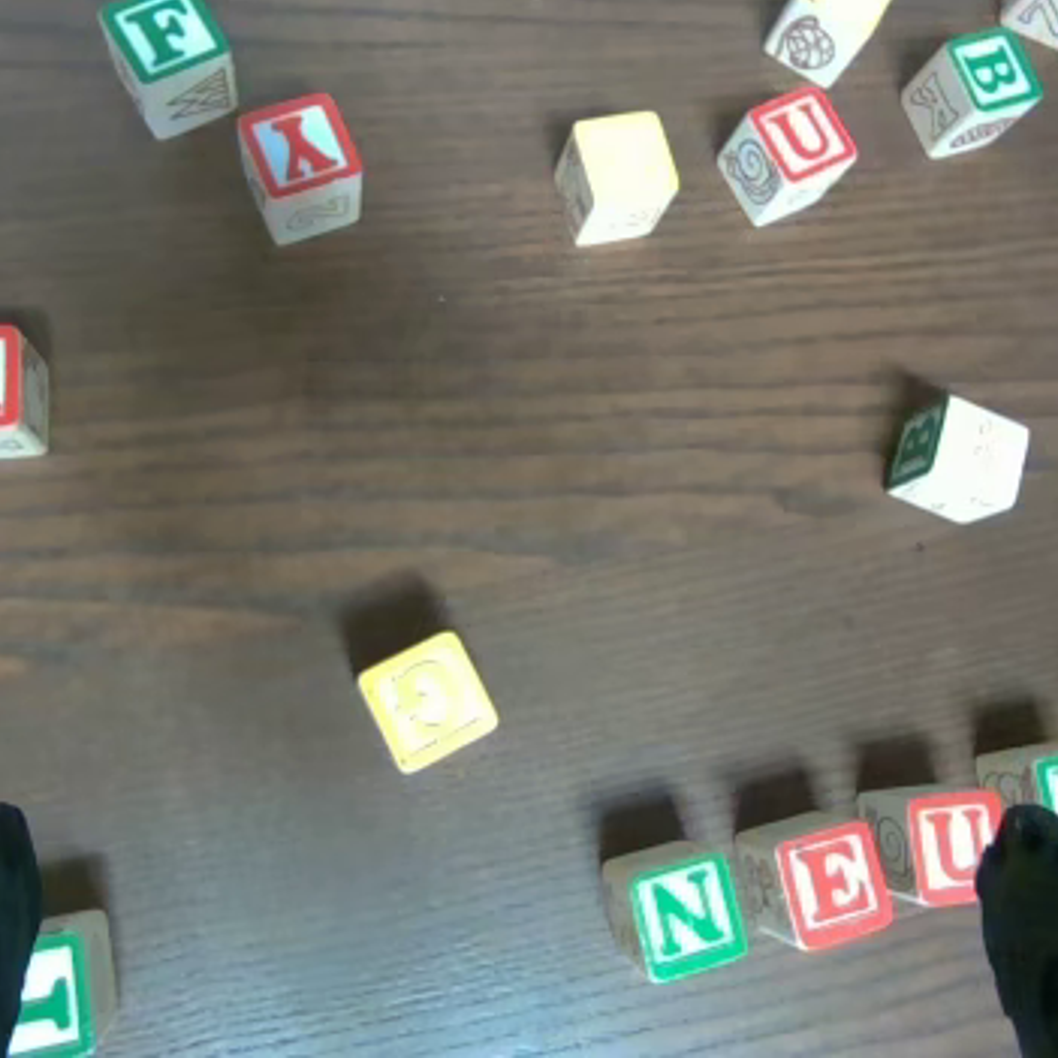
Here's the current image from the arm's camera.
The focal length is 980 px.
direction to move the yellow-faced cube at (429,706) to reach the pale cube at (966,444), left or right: right
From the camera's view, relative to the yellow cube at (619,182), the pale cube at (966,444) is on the right.
